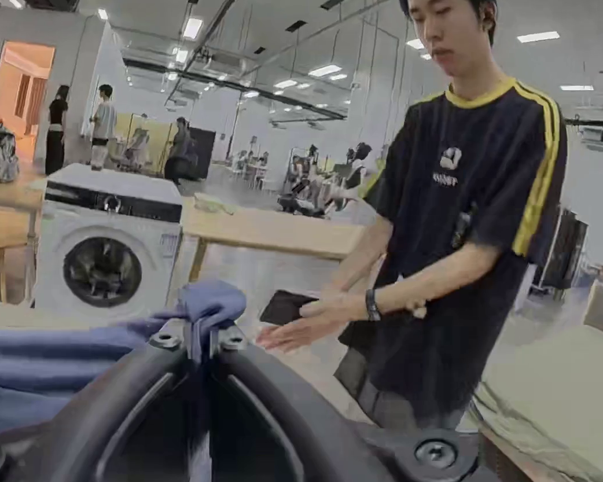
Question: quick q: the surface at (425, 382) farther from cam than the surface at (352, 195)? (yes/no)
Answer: No

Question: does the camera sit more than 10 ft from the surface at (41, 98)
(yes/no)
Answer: Yes

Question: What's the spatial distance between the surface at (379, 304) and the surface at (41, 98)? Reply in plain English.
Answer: A straight line from the surface at (379, 304) to the surface at (41, 98) would be 22.0 ft long.

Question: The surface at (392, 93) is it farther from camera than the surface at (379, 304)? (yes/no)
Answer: Yes

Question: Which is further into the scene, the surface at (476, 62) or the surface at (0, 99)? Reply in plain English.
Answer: When the surface at (476, 62) and the surface at (0, 99) are compared by camera distance, the farther is the surface at (0, 99).

